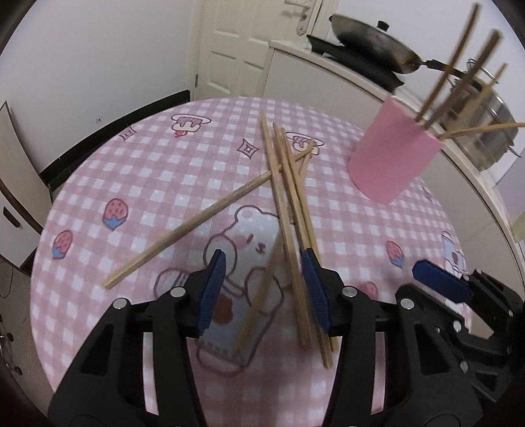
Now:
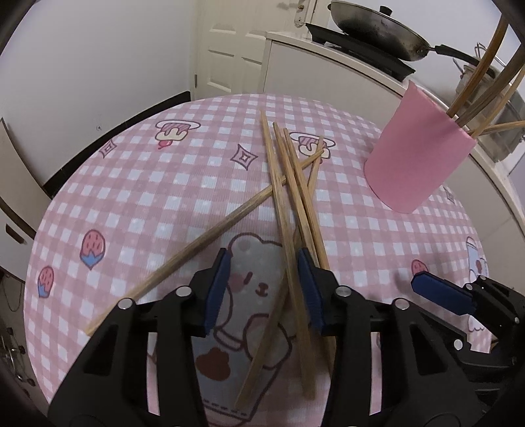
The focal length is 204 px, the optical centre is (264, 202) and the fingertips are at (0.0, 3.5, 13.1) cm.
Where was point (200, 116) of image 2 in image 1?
[210, 113]
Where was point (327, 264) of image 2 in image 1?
[313, 235]
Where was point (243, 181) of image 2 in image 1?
[247, 167]
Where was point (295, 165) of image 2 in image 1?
[290, 157]
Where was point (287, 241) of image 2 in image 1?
[282, 213]
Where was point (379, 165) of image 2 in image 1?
[359, 162]
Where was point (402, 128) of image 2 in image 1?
[378, 131]
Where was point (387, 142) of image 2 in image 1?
[367, 143]
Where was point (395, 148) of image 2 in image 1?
[373, 147]
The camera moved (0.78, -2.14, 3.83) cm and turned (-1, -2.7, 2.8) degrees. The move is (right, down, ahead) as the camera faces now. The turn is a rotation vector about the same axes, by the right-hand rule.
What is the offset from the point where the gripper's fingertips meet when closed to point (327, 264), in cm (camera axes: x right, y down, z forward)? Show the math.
Same point in image 1: (313, 235)
Lens distortion: too large to triangulate
Depth by eye ≈ 12.5 cm
Right of the camera ≈ 4.2 cm
Down from the camera ≈ 4.1 cm
Offset = (right, down, depth) - fingertips = (4.2, 4.1, 12.5) - (0.0, 3.5, 13.1) = (4.2, 0.6, -0.6) cm
Would closing now pinch that exact spot? maybe
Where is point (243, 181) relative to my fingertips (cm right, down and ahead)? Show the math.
Same point in image 1: (247, 167)
Lens distortion: small
Corrected for the turn = (247, 167) rotated by (1, 2.7, -2.8) degrees = (255, 164)
Parallax in y = 164 - 181 = -17 px
Pixels from centre = 164 - 202 = -38 px
Depth = (focal length * move down - pixels from centre * move ahead) / parallax = (204 * (-2.14) - (-38) * 3.83) / (-17) = (-436.56 - (-145.54)) / (-17) = -291.02 / (-17) = 17.1 cm
Right of the camera = (x - centre x) * depth / focal length = (243 - 264) * 17.1 / 204 = -1.8 cm
Down from the camera = (y - centre y) * depth / focal length = (181 - 202) * 17.1 / 204 = -1.8 cm
Offset = (right, down, depth) - fingertips = (-1.8, -1.8, 17.1) - (0.0, 3.5, 13.1) = (-1.8, -5.3, 4.0) cm
Would closing now pinch that exact spot? no
